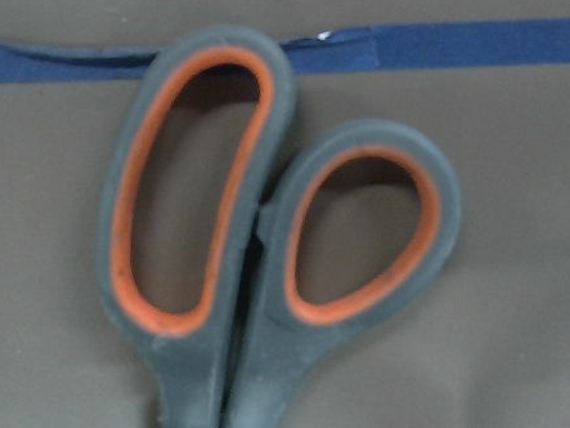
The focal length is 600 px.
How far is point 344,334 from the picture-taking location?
0.14 metres

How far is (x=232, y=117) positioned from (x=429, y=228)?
52mm

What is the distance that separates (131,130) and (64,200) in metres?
0.02

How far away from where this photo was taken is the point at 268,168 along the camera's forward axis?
0.13 m

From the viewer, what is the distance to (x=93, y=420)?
14.5 centimetres

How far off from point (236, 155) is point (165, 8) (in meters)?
0.04

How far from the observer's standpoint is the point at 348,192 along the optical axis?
0.468 ft

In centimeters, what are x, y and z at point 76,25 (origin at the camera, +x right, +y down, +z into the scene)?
(-4.7, -4.2, 13.4)

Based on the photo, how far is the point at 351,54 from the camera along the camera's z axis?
139 millimetres

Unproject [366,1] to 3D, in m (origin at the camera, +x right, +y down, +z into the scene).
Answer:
(0.018, -0.048, 0.138)

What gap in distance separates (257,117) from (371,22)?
35mm

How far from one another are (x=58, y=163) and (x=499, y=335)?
11.4 centimetres

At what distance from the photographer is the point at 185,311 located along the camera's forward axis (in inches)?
5.65

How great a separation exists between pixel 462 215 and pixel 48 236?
0.323 feet

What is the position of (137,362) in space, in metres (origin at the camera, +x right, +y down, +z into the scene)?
(-0.036, 0.037, 0.144)

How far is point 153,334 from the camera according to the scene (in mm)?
134

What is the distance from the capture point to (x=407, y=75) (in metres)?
0.14

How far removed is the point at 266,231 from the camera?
0.442ft
